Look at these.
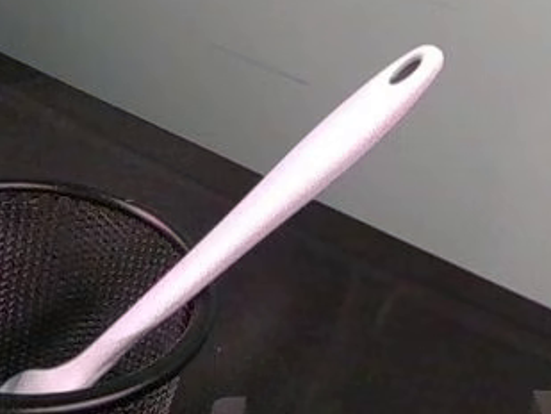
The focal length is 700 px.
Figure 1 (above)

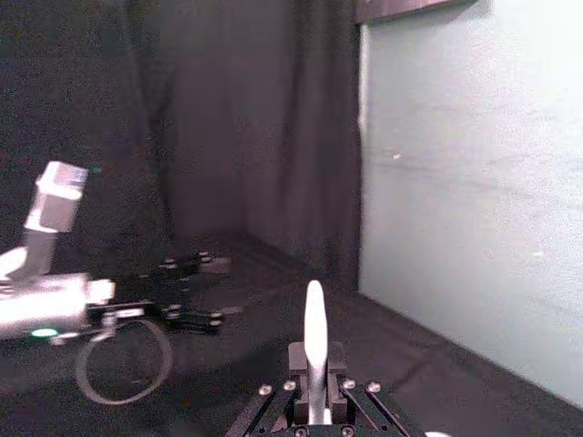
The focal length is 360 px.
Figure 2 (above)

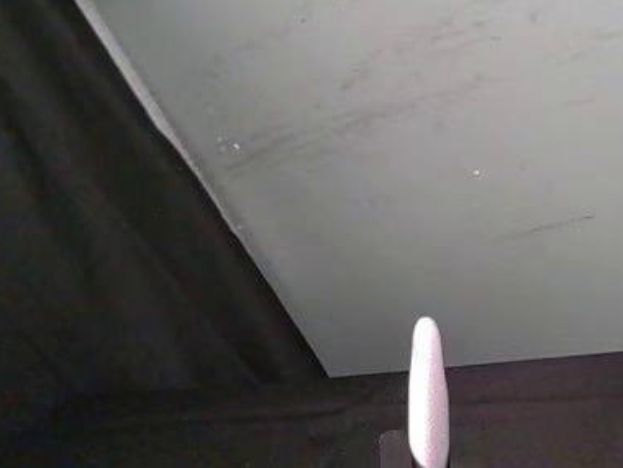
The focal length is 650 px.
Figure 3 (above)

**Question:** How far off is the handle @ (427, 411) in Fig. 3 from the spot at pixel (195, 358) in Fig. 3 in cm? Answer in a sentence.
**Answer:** That's roughly 90.4 centimeters.

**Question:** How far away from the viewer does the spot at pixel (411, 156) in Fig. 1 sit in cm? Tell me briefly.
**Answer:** 74.3 centimeters or so.

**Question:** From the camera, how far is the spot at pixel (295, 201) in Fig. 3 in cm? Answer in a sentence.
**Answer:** That's 91.6 centimeters.

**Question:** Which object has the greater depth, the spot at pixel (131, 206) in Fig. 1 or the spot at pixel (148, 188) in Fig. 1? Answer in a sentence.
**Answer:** I think the spot at pixel (148, 188) in Fig. 1.

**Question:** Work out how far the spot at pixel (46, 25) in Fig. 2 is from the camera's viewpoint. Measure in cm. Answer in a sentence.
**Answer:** I'd say 61.8 centimeters.

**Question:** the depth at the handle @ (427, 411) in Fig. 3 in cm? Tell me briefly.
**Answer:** 15.1 centimeters or so.

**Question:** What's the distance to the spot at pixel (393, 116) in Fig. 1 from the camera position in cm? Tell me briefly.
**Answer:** Depth: 17.8 centimeters.

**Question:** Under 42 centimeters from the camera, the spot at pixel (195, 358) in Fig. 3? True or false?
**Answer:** false

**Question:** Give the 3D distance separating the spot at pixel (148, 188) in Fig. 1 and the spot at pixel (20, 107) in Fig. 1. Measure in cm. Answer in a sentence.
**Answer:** My estimate is 10.3 centimeters.

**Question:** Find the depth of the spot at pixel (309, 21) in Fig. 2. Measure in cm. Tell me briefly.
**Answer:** Somewhere near 80.2 centimeters.

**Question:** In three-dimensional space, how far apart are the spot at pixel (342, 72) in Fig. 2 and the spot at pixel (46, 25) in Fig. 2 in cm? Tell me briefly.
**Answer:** Close to 58.7 centimeters.

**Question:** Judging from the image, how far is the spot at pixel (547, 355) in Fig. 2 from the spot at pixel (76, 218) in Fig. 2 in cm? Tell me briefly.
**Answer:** About 96.5 centimeters apart.

